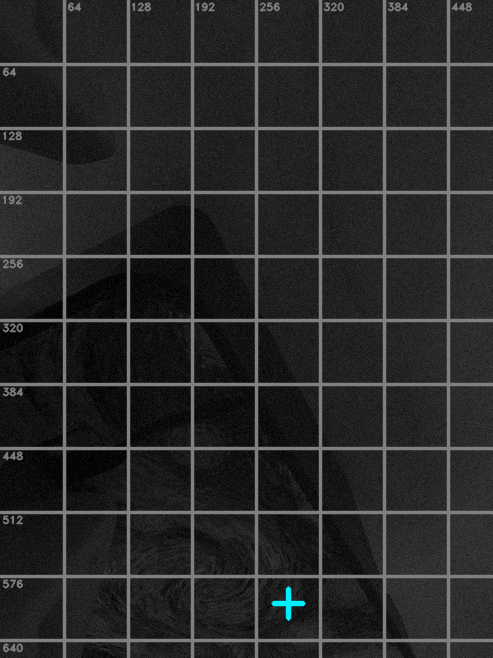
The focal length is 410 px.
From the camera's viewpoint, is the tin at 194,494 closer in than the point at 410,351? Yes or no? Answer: Yes.
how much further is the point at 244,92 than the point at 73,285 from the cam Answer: 43 millimetres behind.
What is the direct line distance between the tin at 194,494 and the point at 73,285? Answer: 54 millimetres or so.
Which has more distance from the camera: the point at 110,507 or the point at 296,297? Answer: The point at 296,297, by depth.
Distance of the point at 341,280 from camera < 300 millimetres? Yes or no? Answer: Yes.
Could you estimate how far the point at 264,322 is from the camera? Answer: 157 millimetres, roughly.
